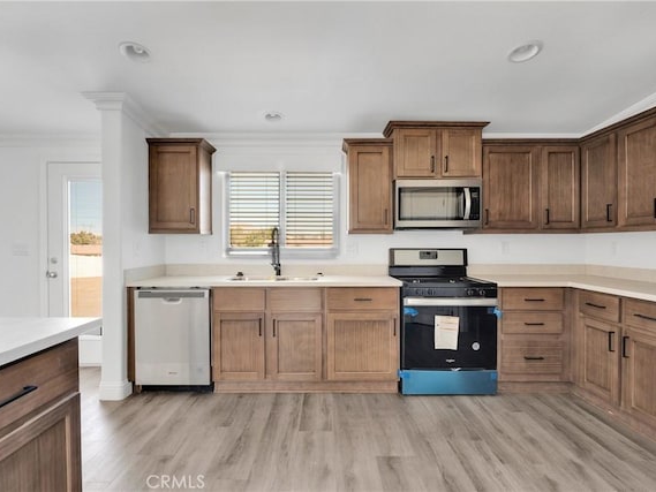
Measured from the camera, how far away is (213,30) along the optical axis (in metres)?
1.94

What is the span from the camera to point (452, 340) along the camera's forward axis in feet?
9.83

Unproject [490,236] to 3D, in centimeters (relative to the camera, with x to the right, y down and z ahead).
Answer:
(162, -9, 371)

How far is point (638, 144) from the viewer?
105 inches

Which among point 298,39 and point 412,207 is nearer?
point 298,39

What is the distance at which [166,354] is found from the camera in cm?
300

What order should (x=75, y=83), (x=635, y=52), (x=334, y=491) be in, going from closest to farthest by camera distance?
(x=334, y=491)
(x=635, y=52)
(x=75, y=83)

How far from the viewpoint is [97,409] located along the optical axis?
2.73 metres

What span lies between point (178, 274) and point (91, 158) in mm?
1512

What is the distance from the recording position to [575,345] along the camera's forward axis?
2992mm

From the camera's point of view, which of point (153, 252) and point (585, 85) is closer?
point (585, 85)

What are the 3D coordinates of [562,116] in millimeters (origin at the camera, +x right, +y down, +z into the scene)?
(2052, -1132, 3258)

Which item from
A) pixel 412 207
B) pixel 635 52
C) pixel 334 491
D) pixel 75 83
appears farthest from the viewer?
pixel 412 207

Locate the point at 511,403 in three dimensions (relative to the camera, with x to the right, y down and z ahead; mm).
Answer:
(1410, 1216, 2856)

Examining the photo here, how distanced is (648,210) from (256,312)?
9.74 feet

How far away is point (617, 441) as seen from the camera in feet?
7.53

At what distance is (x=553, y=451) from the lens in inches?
86.2

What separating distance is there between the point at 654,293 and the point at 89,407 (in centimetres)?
396

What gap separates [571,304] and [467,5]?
8.04ft

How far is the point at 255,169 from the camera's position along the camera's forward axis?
377 centimetres

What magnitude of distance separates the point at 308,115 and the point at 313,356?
2.04 meters

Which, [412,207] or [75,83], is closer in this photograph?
[75,83]

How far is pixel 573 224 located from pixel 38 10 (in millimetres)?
4095
